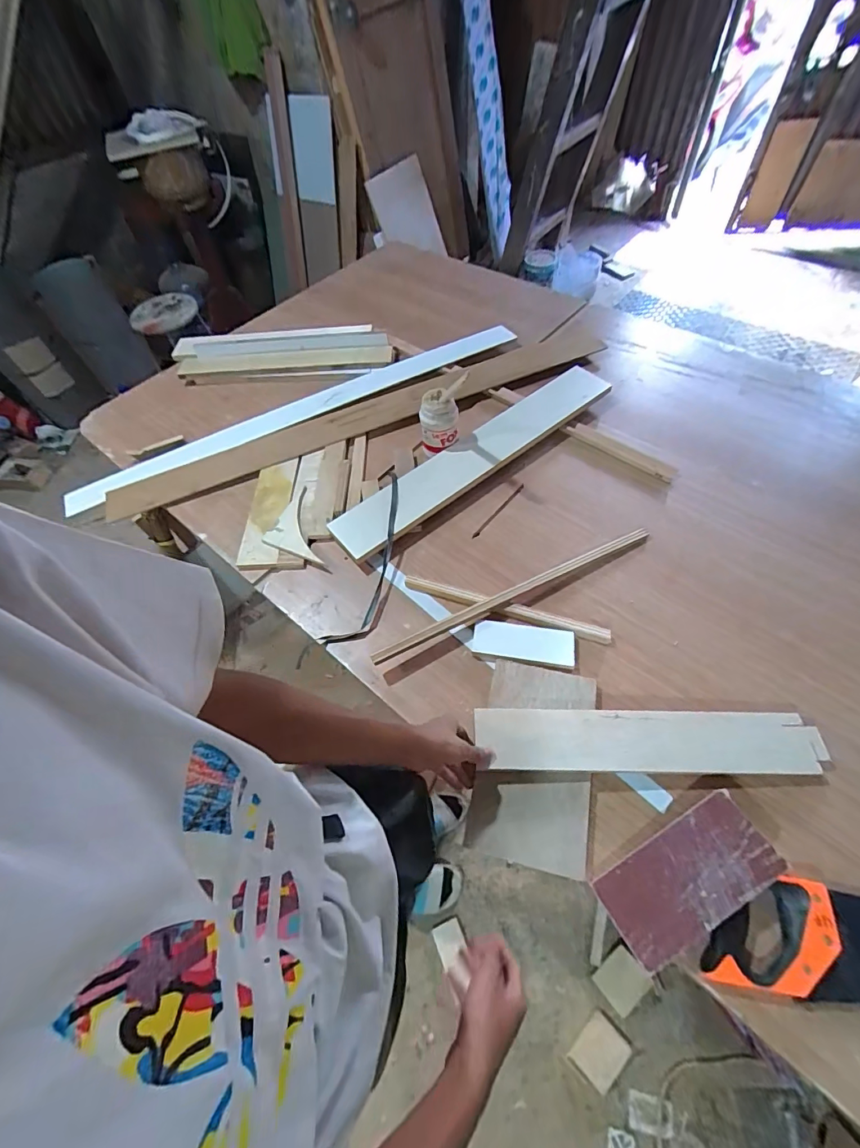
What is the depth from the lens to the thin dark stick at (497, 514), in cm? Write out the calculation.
Edge pixels: (523, 484), (471, 538)
True span across the line of sight ≈ 15.1 cm
Span in pixels = sqrt((523 - 471)^2 + (538 - 484)^2) = 75 px
Focal length ≈ 450 px
Depth = focal length * true span / span in pixels = 450 * 15.1 / 75 = 90.6 cm
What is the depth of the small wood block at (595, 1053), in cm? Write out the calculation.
Edge pixels: (617, 1029), (583, 1077)
True span across the line of sight ≈ 12.9 cm
Span in pixels = sqrt((617 - 583)^2 + (1077 - 1029)^2) = 59 px
Depth = focal length * true span / span in pixels = 450 * 12.9 / 59 = 98.4 cm
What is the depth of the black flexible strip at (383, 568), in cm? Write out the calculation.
Edge pixels: (395, 470), (324, 646)
True span across the line of sight ≈ 35.8 cm
Span in pixels = sqrt((395 - 324)^2 + (646 - 470)^2) = 190 px
Depth = focal length * true span / span in pixels = 450 * 35.8 / 190 = 84.8 cm
